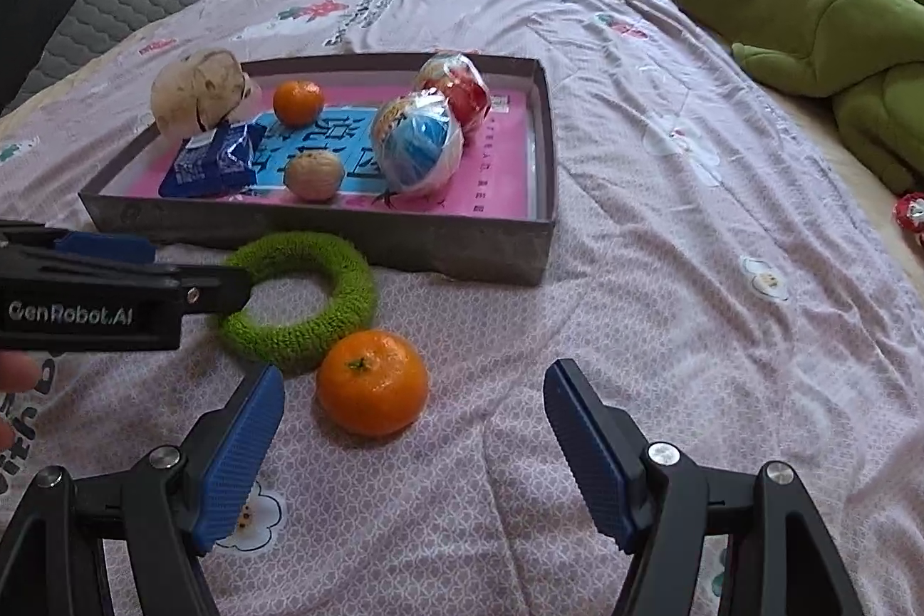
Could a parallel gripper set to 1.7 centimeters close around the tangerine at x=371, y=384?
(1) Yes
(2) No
2
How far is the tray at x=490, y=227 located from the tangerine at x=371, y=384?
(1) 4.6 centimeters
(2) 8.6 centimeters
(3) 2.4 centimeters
2
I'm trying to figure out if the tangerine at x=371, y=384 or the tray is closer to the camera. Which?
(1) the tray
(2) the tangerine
2
